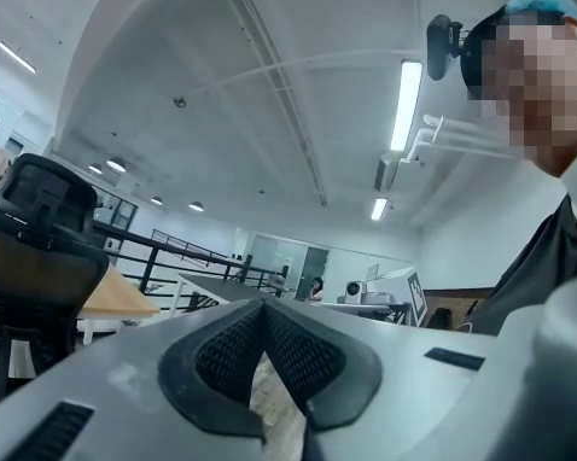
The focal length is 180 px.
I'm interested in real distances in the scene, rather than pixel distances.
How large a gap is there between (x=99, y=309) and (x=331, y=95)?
3.108m

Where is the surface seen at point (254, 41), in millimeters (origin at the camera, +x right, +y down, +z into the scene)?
(-308, -2148, 1421)

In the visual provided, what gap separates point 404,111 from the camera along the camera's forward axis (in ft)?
4.932

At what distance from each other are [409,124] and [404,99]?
339 mm

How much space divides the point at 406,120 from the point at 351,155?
5.599 ft

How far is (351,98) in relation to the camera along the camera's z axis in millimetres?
2123

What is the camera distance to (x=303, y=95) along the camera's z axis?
2219mm

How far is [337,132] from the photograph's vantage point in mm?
2808

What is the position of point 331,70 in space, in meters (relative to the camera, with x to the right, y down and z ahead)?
(0.609, -1.954, 1.781)

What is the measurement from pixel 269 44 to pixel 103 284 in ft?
8.658

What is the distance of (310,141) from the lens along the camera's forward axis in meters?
3.139

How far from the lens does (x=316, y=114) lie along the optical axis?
8.281 feet

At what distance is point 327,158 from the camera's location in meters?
3.533

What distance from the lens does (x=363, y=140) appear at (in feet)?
9.319

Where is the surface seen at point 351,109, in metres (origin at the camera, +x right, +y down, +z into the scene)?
(0.982, -1.734, 2.304)

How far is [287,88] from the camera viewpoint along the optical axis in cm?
200.5
